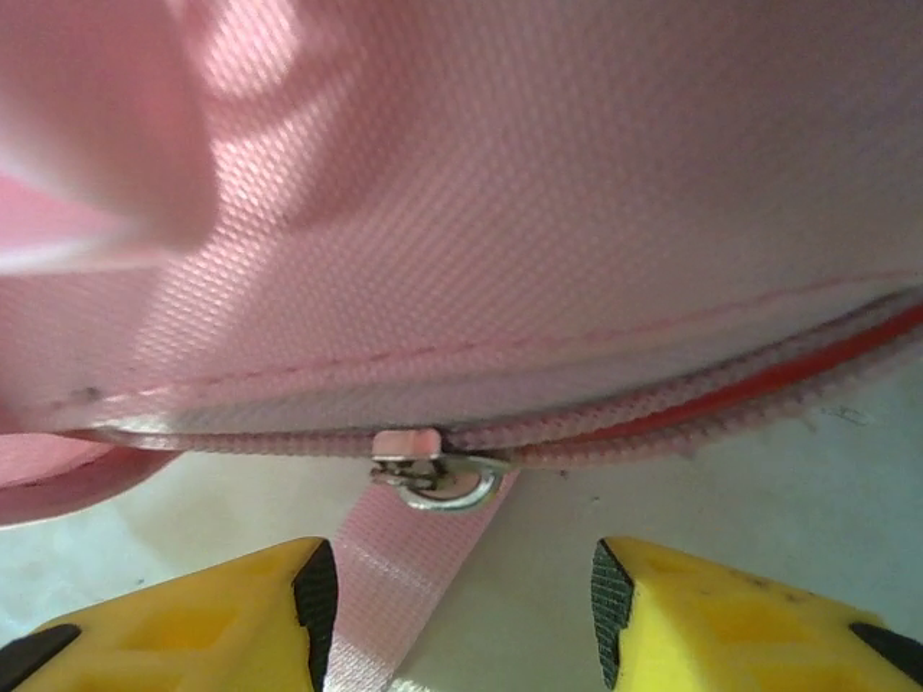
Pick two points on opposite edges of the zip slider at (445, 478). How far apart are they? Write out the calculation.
Physical size ≈ 2.1 cm
Endpoints: (374, 446), (489, 498)
Size in the image = sqrt((489 - 374)^2 + (498 - 446)^2) = 126 px
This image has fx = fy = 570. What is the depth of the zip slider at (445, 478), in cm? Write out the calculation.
Depth = focal length * physical size / size in the image = 570 * 2.1 / 126 = 9.5 cm
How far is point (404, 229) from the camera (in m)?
0.074
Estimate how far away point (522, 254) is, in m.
0.075
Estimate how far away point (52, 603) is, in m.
0.132
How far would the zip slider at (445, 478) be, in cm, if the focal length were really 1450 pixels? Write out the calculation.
Depth = focal length * physical size / size in the image = 1450 * 2.1 / 126 = 24.2 cm
